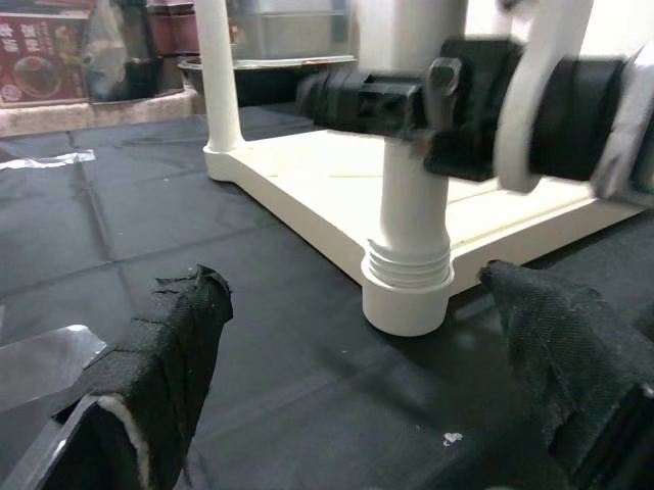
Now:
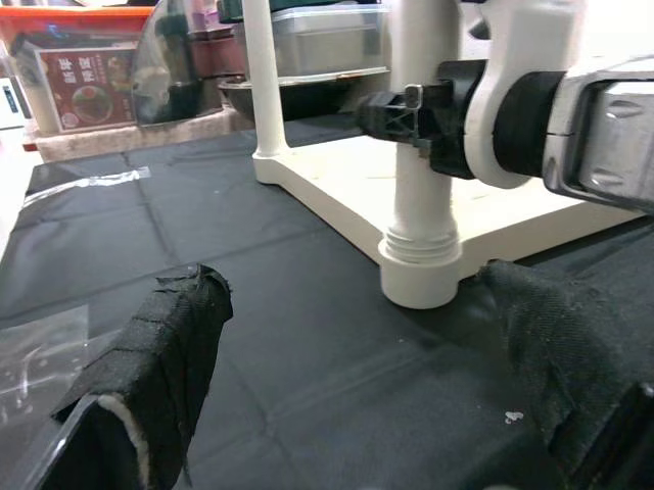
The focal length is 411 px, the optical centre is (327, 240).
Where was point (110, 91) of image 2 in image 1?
[58, 63]
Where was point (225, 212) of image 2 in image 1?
[172, 204]
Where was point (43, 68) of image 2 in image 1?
out of view
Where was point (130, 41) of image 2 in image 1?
[81, 10]
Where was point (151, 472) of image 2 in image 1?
on the gripper
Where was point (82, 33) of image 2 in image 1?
out of view
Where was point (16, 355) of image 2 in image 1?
out of view
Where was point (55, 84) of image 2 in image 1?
out of view
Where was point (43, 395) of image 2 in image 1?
out of view
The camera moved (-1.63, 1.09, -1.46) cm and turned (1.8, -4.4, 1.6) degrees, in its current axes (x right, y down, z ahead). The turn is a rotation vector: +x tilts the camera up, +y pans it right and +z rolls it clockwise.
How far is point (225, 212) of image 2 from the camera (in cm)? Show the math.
In image 1: (172, 204)
Lens distortion: small
Without the rotation = (172, 204) rotated by (-1.8, 4.4, -1.6) degrees = (207, 222)
Parallax in x = 207 − 225 = -18 px
Pixels from centre = 207 − 327 = -120 px
Depth = (focal length × move right − pixels from centre × move ahead) / parallax = (411 × (-1.63) − (-120) × (-1.46)) / (-18) = (-669.93 − 175.2) / (-18) = -845.13 / (-18) = 47.0 cm
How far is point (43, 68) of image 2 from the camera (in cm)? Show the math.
In image 1: out of view, so can't triangulate
Estimated depth ≈ 98.1 cm
